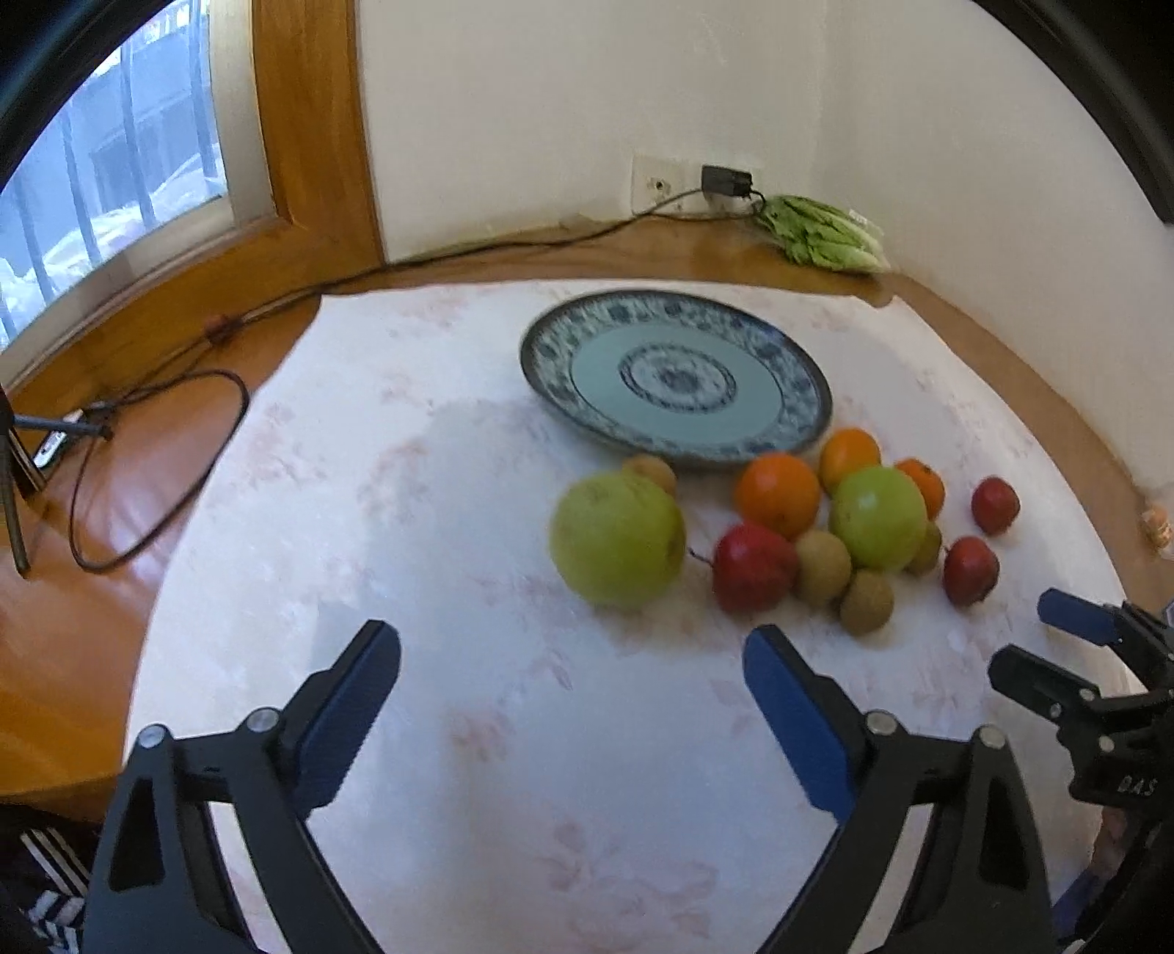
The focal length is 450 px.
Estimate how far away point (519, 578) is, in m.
0.163
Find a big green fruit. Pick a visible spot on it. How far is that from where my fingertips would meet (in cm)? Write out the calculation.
Where the fingertips would meet: pixel (569, 622), depth ≈ 13.1 cm
Big green fruit: pixel (617, 531), depth ≈ 13.1 cm
Forward = object depth − fingertip depth = 13.1 − 13.1 = 0.0 cm
Right of the fingertips ≈ 1.4 cm
Down from the fingertips ≈ -2.7 cm
Straight-line distance = √(forward² + right² + down²) = √(0.0² + 1.4² + (-2.7)²) = 3.0 cm
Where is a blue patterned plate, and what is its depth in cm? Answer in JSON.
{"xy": [682, 379], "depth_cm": 24.1}
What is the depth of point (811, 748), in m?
0.067
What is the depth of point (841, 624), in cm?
15.0
